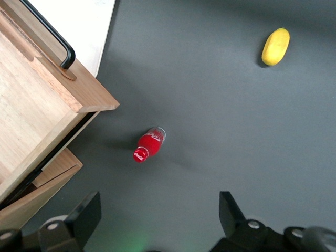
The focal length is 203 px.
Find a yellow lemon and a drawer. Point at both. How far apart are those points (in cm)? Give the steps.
Yellow lemon: pixel (276, 46), depth ≈ 47.0 cm
Drawer: pixel (32, 104), depth ≈ 38.0 cm
Gap in the image plane ≈ 53.0 cm
Depth gap = 47.0 - 38.0 = 9.0 cm
Distance = √(gap in the image plane² + depth gap²) = √(53.0² + 9.0²) = 53.8 cm
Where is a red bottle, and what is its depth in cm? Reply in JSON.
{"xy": [148, 145], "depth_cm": 44.2}
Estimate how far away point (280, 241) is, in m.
0.091
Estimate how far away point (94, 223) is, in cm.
13.0
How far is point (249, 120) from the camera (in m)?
0.558
